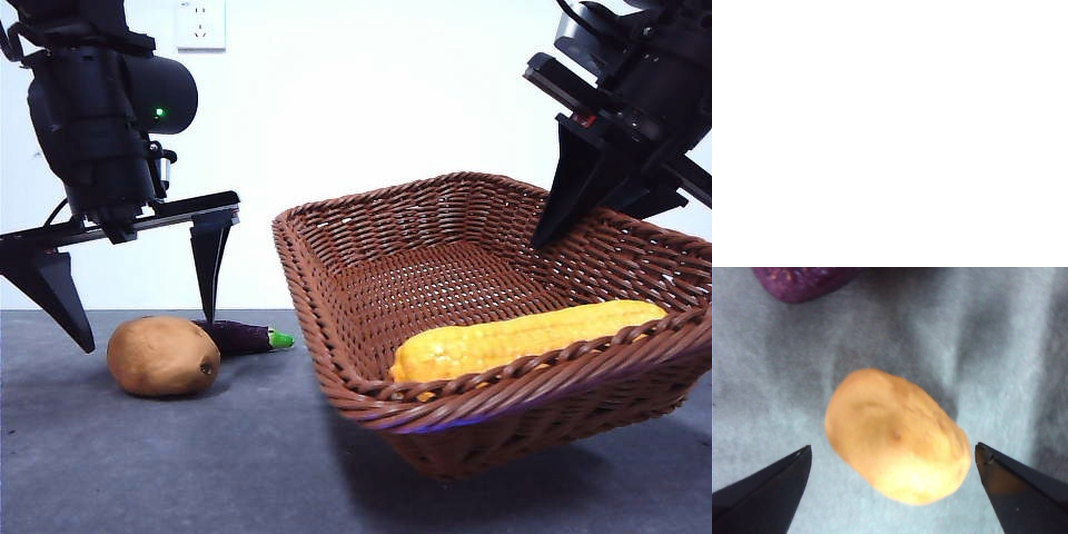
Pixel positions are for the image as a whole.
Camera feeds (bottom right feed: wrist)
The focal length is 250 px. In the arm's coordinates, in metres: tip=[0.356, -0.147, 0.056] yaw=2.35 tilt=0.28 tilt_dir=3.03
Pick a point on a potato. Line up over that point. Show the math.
Potato: at (898, 436)
Going straight down, the gripper lands at: (894, 452)
Offset right in the picture ≈ 0.001 m
Offset up in the picture ≈ 0.011 m
Picture right, in the arm's axes = (cos(yaw), sin(yaw)) = (cos(2.35), sin(2.35)) = (-0.703, 0.711)
Picture up, in the arm's axes = (-sin(yaw), cos(yaw)) = (-0.711, -0.703)
Move = offset right × picture right + offset up × picture up = 0.001 × (-0.703, 0.711) + 0.011 × (-0.711, -0.703) = (-0.009, -0.007) m
Target = tip + move = (0.356, -0.147) + (-0.009, -0.007) = (0.347, -0.154) m
Distance to move = √((-0.009)² + (-0.007)²) = 0.011 m
Lined up to begin with (within 0.02 m)? 0.011 < 0.02, so yes
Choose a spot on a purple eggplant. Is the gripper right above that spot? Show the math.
Purple eggplant: at (801, 280)
Going straight down, the gripper lands at: (894, 452)
Offset right in the picture ≈ -0.040 m
Offset up in the picture ≈ 0.085 m
Picture right, in the arm's axes = (cos(yaw), sin(yaw)) = (cos(2.35), sin(2.35)) = (-0.703, 0.711)
Picture up, in the arm's axes = (-sin(yaw), cos(yaw)) = (-0.711, -0.703)
Move = offset right × picture right + offset up × picture up = -0.040 × (-0.703, 0.711) + 0.085 × (-0.711, -0.703) = (-0.032, -0.088) m
Target = tip + move = (0.356, -0.147) + (-0.032, -0.088) = (0.324, -0.235) m
Distance to move = √((-0.032)² + (-0.088)²) = 0.094 m
Lined up (within 0.02 m)? 0.094 ≥ 0.02, so no
